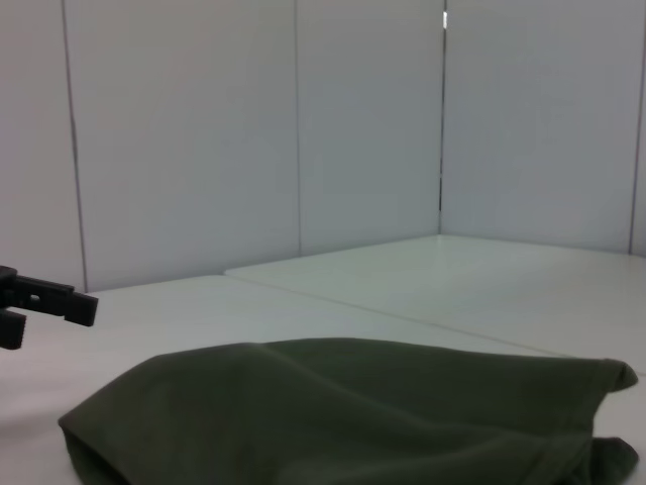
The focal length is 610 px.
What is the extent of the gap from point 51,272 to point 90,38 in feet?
1.011

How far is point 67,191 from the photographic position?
2.649 feet

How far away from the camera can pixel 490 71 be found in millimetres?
1197

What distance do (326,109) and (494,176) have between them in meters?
0.375

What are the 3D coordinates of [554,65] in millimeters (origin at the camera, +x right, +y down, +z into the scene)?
(404, -319, 1104)

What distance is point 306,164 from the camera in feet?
3.531

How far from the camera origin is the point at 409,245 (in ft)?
3.962

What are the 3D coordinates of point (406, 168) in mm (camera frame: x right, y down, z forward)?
(159, -154, 1247)

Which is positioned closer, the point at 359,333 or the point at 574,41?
the point at 359,333

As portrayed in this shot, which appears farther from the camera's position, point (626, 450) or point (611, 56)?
point (611, 56)

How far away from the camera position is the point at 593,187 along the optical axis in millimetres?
1085

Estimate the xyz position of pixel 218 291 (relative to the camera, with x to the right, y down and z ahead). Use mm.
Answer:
(-147, 64, 819)

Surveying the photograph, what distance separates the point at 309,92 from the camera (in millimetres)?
1058

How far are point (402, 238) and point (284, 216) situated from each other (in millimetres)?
318

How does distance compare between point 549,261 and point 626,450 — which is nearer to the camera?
point 626,450

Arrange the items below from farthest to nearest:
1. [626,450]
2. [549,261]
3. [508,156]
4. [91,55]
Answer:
[508,156]
[549,261]
[91,55]
[626,450]

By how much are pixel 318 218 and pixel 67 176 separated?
450 millimetres

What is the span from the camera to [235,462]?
35.9 centimetres

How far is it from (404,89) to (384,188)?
0.198 metres

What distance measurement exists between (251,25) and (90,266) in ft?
1.451

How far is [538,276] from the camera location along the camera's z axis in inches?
35.64

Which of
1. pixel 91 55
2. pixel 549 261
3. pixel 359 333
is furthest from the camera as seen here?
pixel 549 261

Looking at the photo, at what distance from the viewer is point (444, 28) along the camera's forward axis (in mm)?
1253
